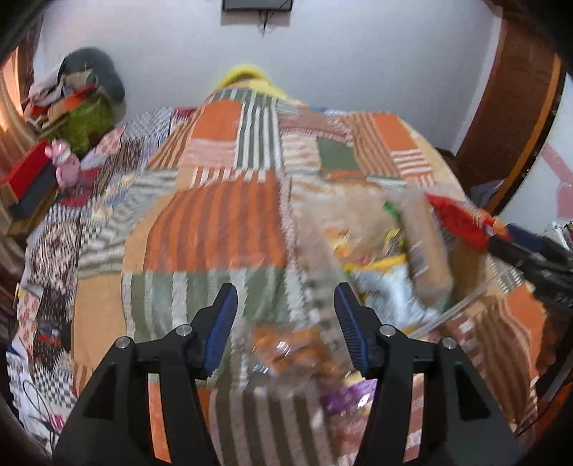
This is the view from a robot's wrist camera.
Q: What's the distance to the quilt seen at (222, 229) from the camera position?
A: Close to 248mm.
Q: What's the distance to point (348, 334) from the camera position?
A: Close to 87mm.
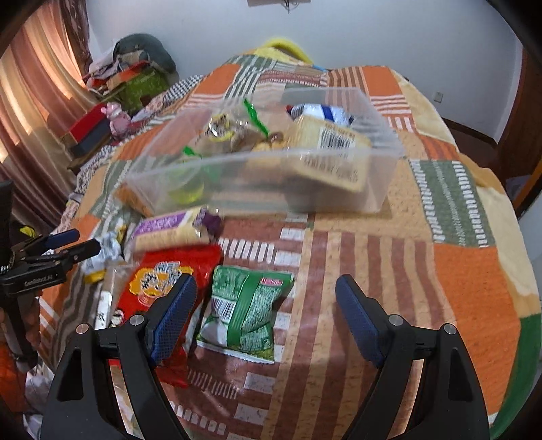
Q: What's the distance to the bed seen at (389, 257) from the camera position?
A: Close to 152mm.
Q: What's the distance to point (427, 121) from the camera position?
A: Close to 334mm.
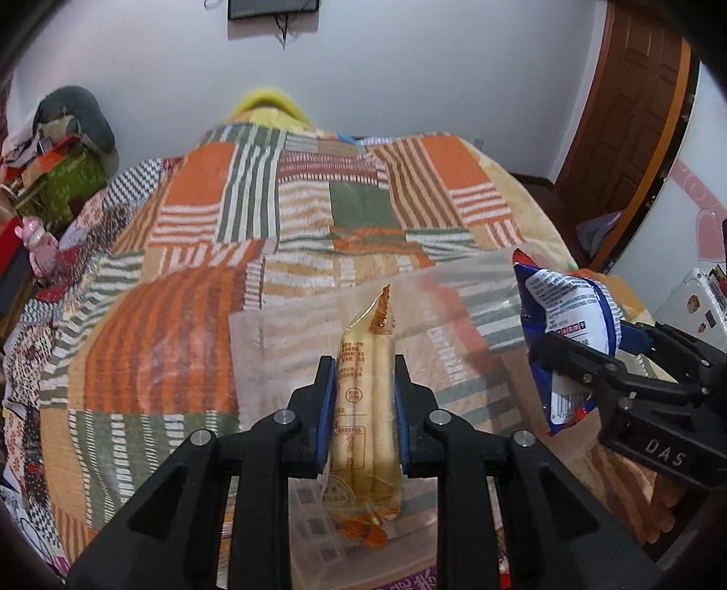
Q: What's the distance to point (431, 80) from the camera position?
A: Close to 1141mm.
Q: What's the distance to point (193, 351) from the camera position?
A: Close to 196mm.
